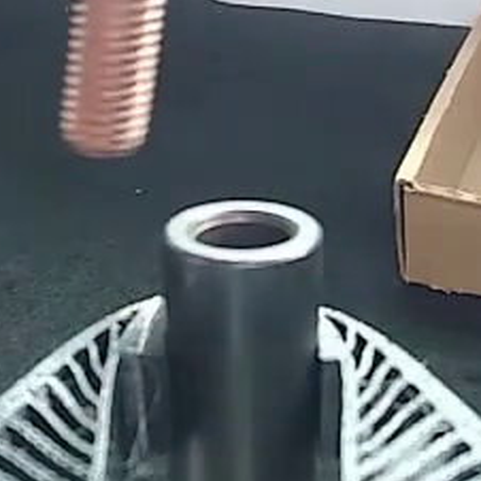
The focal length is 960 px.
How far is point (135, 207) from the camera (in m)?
0.390
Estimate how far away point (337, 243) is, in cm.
35.7
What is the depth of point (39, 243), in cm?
37.5
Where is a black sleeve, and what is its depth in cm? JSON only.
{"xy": [241, 356], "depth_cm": 11.6}
